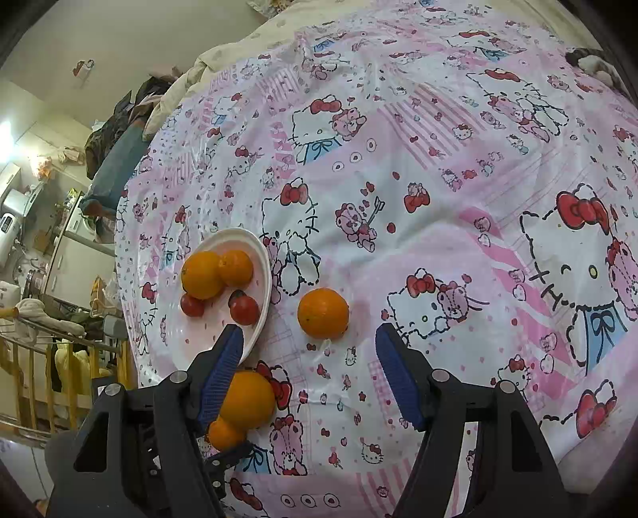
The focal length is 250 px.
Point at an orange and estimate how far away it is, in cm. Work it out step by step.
Location: (322, 310)
Endpoints: (297, 313), (348, 313)
Span in the image = 348 - 297 = 51 px
Physical span ≈ 4.1 cm
Depth = focal length * physical span / span in the image = 250 * 4.1 / 51 = 20.1 cm
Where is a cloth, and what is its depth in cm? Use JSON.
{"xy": [466, 205], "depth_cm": 17.2}
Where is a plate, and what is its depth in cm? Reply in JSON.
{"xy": [189, 337], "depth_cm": 30.1}
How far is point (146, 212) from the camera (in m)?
0.499
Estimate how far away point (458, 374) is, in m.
0.135
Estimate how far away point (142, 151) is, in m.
0.642
